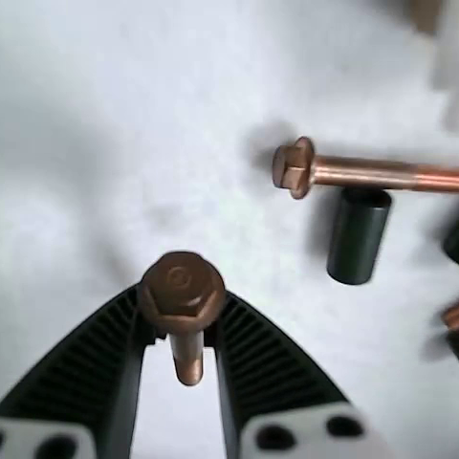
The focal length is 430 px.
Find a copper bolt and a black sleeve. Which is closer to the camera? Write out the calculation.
Copper bolt: at (182, 283), depth ≈ 10.4 cm
Black sleeve: at (359, 234), depth ≈ 15.4 cm
Compare the depths: 10.4 < 15.4
Closer to the camera: copper bolt
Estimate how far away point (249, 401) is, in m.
0.086
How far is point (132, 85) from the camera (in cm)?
13.8
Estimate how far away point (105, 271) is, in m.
0.179
